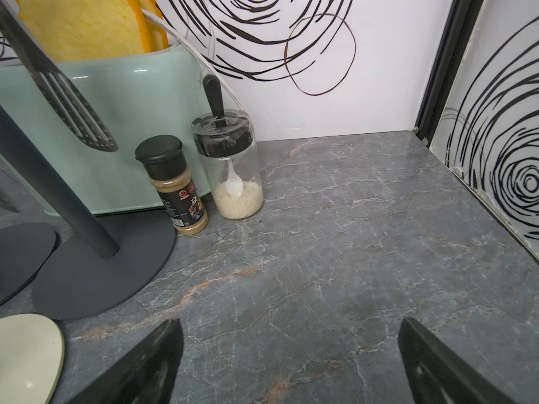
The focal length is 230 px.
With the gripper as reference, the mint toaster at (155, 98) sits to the left.
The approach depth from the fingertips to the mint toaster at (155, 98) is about 7.0 inches.
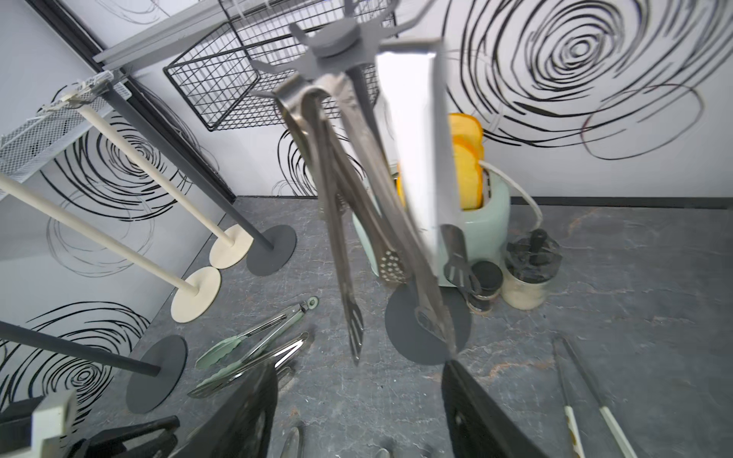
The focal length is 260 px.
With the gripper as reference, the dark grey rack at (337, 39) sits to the left.
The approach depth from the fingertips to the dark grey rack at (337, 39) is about 3.4 inches.
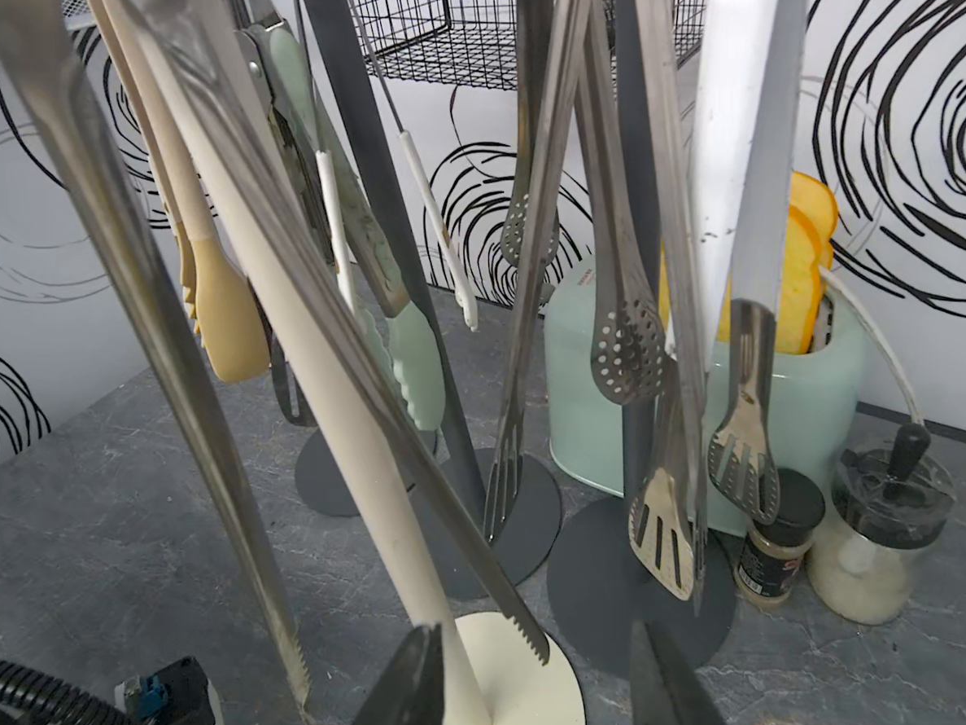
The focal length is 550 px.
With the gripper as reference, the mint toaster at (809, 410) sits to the right.
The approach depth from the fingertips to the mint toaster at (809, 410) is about 8.9 inches.
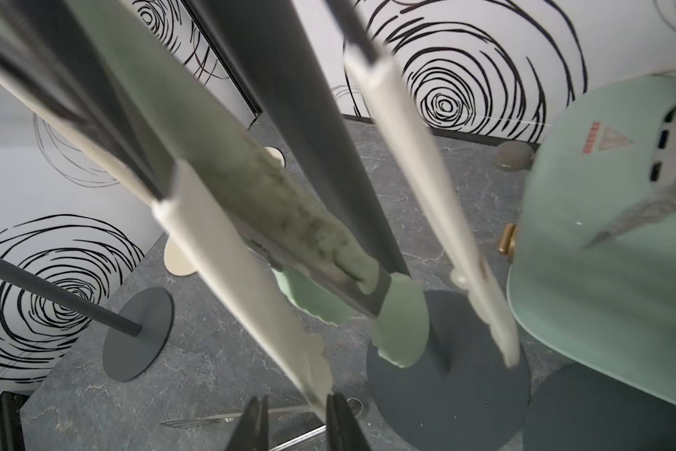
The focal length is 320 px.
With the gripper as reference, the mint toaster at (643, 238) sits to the right.
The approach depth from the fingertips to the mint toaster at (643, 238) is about 3.0 inches.
